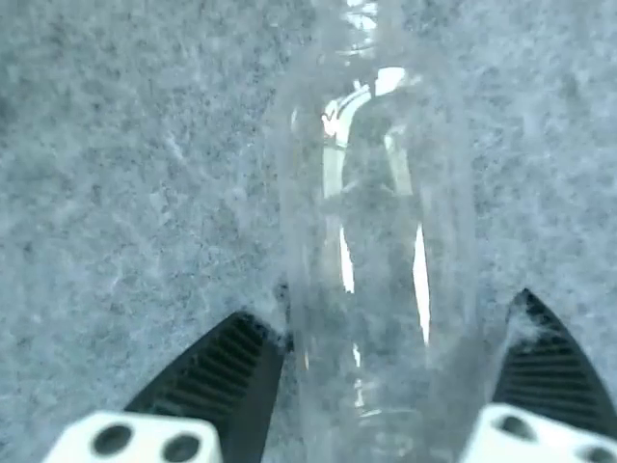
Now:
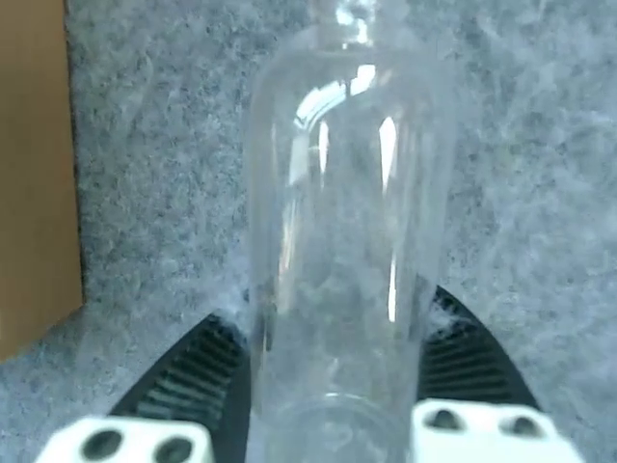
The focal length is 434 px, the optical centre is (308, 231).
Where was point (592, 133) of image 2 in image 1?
out of view
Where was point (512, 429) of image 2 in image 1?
on the gripper
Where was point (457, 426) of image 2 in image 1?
on the gripper
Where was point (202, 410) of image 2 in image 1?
on the gripper
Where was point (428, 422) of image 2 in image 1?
on the gripper
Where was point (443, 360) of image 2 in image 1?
on the gripper
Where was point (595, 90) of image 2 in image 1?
out of view
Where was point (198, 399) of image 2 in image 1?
on the gripper
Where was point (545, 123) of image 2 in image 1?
out of view
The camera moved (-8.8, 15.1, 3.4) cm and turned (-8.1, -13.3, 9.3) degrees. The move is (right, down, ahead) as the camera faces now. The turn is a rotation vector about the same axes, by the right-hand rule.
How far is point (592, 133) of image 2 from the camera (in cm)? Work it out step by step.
In image 1: out of view, so can't triangulate
Depth by eye ≈ 12.0 cm
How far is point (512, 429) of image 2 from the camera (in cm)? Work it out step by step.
In image 1: it moves with the camera, so can't triangulate
Depth by eye ≈ 7.4 cm
